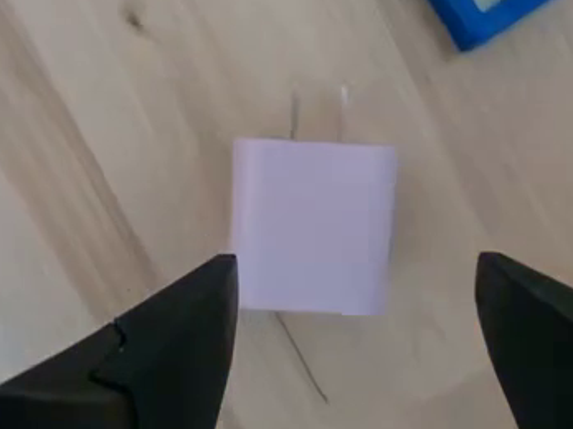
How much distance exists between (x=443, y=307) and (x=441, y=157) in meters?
0.045

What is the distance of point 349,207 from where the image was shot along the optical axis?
5.12 inches

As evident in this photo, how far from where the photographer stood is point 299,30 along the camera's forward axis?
15.0cm

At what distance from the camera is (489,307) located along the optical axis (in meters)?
0.099

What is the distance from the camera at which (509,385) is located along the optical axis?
92 millimetres

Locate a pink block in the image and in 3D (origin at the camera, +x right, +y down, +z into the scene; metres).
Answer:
[314,228], at (0.007, 0.003, 0.131)

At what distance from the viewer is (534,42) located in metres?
0.149

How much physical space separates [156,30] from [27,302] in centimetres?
8.8

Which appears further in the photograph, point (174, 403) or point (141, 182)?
point (141, 182)

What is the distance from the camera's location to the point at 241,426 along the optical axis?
16.6cm

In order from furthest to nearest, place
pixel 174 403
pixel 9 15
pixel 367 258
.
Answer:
pixel 9 15
pixel 367 258
pixel 174 403

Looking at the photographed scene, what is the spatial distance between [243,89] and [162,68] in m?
0.024

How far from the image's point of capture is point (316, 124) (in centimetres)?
15.4

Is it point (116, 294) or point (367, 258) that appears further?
point (116, 294)

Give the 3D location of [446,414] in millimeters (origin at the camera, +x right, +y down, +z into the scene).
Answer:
(49, 61, 165)

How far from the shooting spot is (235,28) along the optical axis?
0.151 m

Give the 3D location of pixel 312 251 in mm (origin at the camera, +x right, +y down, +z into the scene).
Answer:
(7, 9, 132)

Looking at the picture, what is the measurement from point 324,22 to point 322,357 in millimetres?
98
